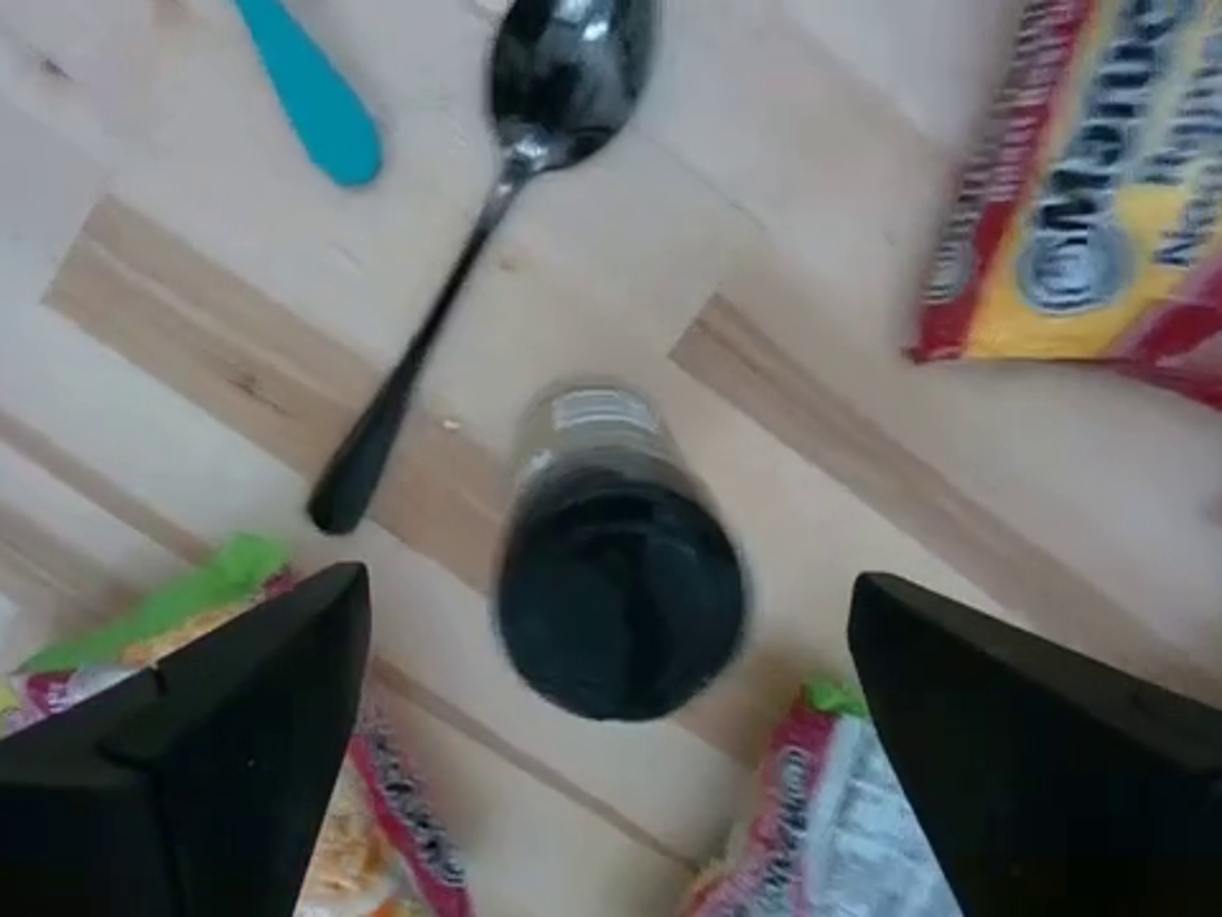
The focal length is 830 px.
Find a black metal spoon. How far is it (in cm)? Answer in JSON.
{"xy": [484, 227], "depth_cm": 22.3}
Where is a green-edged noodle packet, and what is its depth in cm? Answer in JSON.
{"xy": [197, 599], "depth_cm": 22.3}
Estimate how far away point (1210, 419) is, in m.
0.237
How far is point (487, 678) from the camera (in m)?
0.260
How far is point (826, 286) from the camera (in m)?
0.228
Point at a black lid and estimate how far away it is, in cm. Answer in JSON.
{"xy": [617, 566], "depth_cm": 13.6}
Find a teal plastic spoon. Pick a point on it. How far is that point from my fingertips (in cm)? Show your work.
Where the fingertips would meet: at (618, 605), depth ≈ 10.9 cm
Teal plastic spoon: at (306, 95), depth ≈ 20.9 cm
Ahead = object depth - fingertip depth = 20.9 - 10.9 = 10.0 cm
Right of the fingertips ≈ -6.9 cm
Down from the fingertips ≈ -11.2 cm
Distance = √(ahead² + right² + down²) = √(10.0² + (-6.9)² + (-11.2)²) = 16.5 cm
